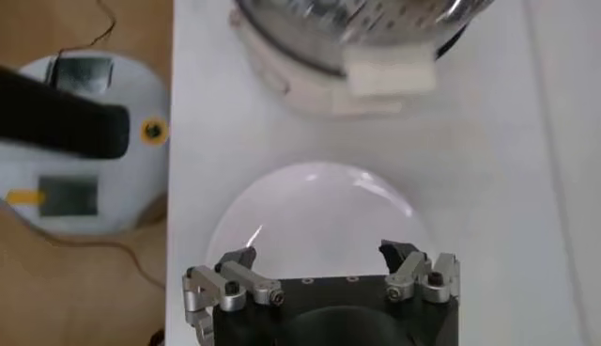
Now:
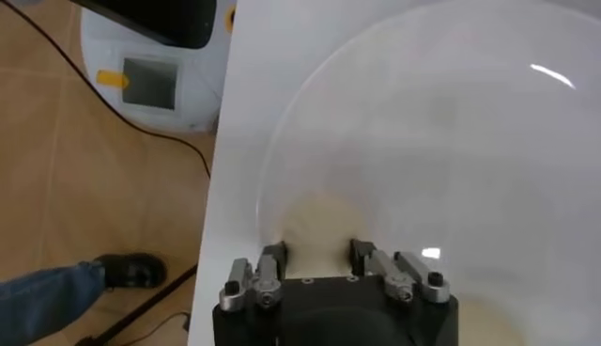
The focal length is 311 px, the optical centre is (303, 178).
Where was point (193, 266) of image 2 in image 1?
out of view
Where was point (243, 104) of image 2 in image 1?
[181, 236]
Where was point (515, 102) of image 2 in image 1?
[332, 209]
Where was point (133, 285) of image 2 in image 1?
out of view
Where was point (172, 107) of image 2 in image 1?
[95, 213]
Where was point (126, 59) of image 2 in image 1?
[41, 177]
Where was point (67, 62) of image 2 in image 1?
out of view
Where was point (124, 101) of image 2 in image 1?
[42, 215]
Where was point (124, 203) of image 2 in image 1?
[41, 316]
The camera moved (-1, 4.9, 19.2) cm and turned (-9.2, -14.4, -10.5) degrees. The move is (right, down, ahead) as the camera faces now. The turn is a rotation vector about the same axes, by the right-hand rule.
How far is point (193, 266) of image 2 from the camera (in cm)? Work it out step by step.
Match in image 1: out of view, so can't triangulate
Depth ≈ 107.6 cm
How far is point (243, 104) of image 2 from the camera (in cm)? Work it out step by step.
Match in image 1: (181, 236)
Lens distortion: small
Corrected for the turn = (181, 236) rotated by (9.2, 14.4, 10.5) degrees = (262, 169)
Shift in y = 169 - 104 = 65 px
Pixels from centre = 169 - 178 = -9 px
Depth = (focal length × move down - pixels from centre × move ahead) / shift = (311 × 4.9 - (-9) × 19.2) / 65 = (1523.9 - (-172.8)) / 65 = 1696.7 / 65 = 26.1 cm
